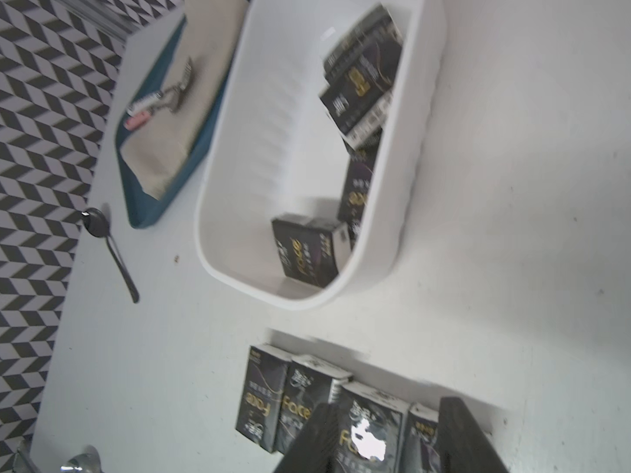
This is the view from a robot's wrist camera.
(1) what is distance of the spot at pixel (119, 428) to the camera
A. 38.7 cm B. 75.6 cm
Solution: A. 38.7 cm
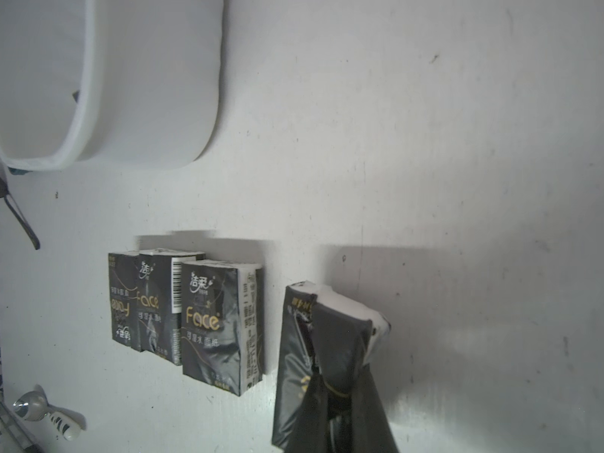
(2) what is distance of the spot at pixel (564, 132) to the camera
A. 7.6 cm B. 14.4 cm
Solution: A. 7.6 cm
